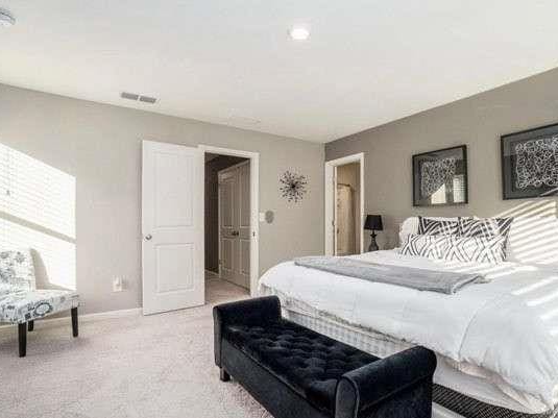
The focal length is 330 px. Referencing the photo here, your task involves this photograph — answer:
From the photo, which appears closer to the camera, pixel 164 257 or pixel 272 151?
pixel 164 257

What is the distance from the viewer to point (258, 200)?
492 centimetres

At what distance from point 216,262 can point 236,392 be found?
15.4 feet

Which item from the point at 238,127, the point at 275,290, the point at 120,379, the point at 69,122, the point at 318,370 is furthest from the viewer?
the point at 238,127

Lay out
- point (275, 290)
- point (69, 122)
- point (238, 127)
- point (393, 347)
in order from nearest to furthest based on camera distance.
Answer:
point (393, 347), point (275, 290), point (69, 122), point (238, 127)

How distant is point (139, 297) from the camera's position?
158 inches

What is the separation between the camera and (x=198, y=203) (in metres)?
4.36

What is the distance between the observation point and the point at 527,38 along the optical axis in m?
2.39

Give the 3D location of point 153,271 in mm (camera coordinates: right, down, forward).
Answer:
(-1484, 745, 4015)

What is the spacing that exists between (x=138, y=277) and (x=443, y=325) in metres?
3.51

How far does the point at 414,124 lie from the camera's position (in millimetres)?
4143

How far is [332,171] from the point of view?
5558 millimetres

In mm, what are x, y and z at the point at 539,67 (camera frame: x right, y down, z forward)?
(2317, -1260, 2839)

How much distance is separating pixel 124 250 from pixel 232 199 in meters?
2.34

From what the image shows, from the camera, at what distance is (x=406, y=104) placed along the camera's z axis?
12.5 feet

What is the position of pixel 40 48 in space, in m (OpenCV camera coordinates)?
(-1.87, -1.26, 2.68)

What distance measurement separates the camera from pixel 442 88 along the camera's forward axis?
10.8 ft

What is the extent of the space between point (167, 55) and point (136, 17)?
1.69 feet

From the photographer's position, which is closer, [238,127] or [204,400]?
[204,400]

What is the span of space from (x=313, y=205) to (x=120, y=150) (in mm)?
2906

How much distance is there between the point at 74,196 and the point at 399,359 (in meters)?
3.66

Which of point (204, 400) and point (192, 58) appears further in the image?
point (192, 58)

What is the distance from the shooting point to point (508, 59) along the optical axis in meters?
2.71
